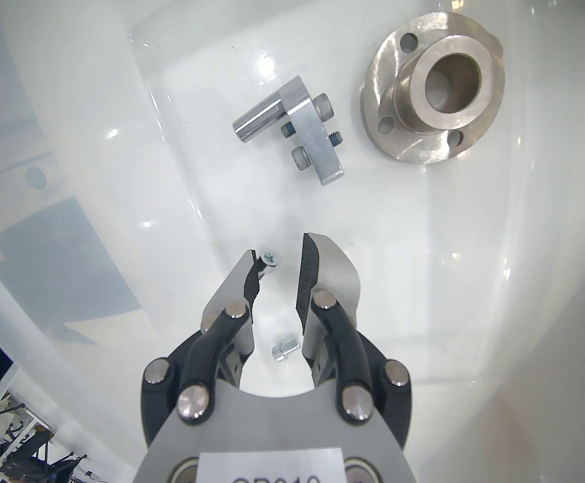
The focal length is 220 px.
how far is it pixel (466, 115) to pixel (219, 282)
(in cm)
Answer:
about 16.6cm
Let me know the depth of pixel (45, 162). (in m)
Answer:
about 0.141m
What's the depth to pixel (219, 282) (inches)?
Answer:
about 6.5in
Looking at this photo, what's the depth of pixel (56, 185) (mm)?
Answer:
about 149mm
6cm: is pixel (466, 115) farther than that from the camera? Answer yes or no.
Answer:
yes
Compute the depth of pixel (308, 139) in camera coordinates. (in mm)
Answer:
about 88mm
